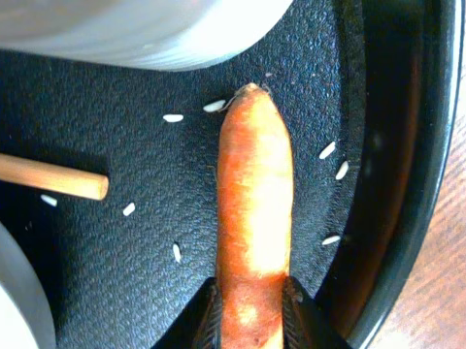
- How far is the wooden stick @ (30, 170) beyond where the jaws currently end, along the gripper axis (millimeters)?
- ~20 mm.
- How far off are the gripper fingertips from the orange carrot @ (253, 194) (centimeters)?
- ~3.1 cm.
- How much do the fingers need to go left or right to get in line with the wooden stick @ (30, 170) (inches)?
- Left: 2.8 in.
